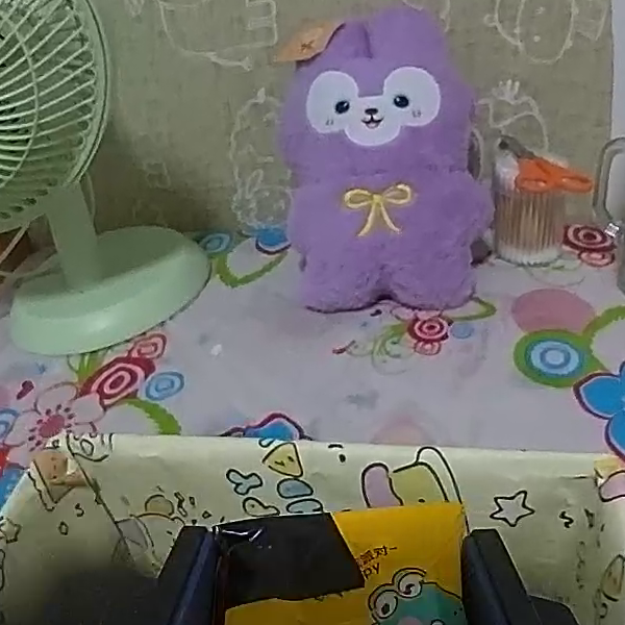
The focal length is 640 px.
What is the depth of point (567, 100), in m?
0.452
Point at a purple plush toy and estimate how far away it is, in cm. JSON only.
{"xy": [375, 119], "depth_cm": 39.3}
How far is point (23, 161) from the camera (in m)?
0.323
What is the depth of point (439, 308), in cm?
42.5
